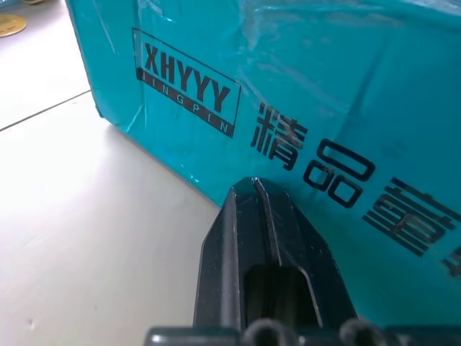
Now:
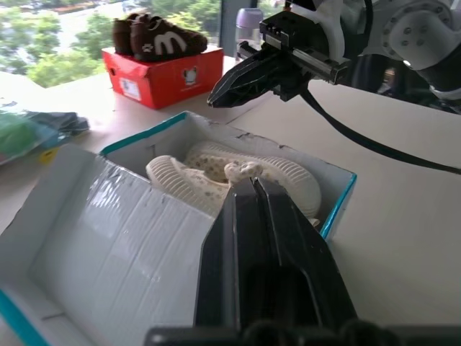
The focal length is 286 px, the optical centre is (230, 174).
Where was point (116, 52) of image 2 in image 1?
out of view
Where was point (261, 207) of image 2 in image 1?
on the gripper
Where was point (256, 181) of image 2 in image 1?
on the gripper
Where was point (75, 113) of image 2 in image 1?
out of view
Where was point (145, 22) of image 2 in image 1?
out of view
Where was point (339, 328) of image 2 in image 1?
on the gripper
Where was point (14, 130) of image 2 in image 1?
out of view
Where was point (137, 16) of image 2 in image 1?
out of view
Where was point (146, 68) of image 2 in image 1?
out of view
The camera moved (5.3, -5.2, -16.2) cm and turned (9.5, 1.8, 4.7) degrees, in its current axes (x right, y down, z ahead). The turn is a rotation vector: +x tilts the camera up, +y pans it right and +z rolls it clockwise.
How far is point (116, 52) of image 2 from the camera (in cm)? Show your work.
Same point in image 1: out of view, so can't triangulate
Estimated depth ≈ 55.7 cm
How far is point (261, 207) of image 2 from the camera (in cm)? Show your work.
Same point in image 1: it moves with the camera, so can't triangulate
Estimated depth ≈ 7.2 cm
